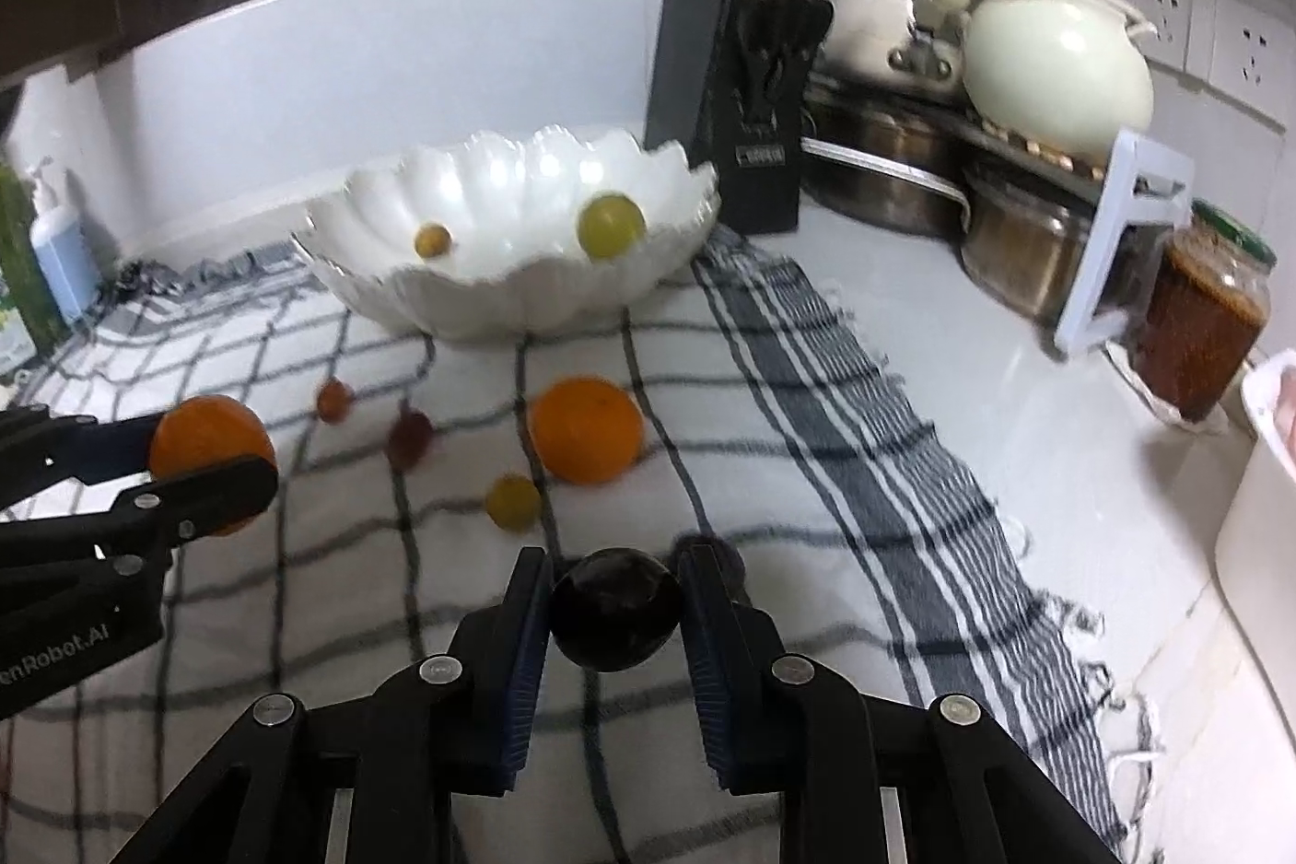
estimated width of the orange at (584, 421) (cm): 4.6
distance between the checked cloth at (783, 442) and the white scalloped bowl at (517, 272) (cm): 14.3
